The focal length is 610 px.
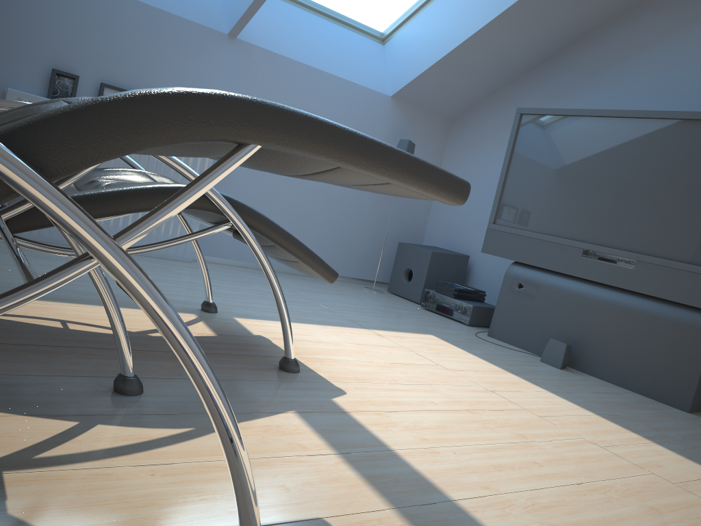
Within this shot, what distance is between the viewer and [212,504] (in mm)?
1122

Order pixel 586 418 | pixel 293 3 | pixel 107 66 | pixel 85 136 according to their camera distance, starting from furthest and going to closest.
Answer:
pixel 293 3 → pixel 107 66 → pixel 586 418 → pixel 85 136

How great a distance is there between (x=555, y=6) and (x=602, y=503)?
131 inches

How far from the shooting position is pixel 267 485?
1.24 meters

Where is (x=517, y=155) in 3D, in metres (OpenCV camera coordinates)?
(1.06, -0.68, 3.84)

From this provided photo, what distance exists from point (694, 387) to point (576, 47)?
2501mm

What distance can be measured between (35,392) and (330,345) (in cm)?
133

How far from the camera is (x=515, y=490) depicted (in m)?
1.50

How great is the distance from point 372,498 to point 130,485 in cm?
49

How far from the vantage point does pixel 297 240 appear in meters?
2.07

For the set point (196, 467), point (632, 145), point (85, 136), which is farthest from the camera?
point (632, 145)

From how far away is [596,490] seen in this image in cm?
163

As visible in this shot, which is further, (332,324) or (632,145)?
(632,145)

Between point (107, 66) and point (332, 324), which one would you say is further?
point (107, 66)

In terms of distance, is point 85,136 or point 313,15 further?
point 313,15

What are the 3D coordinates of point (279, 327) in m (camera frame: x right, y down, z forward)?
(-0.31, 0.29, 2.70)

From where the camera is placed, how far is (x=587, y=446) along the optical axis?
1995mm

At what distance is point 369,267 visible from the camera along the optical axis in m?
4.98

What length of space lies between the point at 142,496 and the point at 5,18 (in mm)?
3163

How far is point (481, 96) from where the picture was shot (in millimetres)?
4843

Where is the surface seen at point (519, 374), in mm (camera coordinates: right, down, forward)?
(796, 528, 2865)

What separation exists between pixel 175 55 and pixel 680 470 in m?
3.45

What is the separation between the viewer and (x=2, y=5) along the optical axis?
10.7 feet
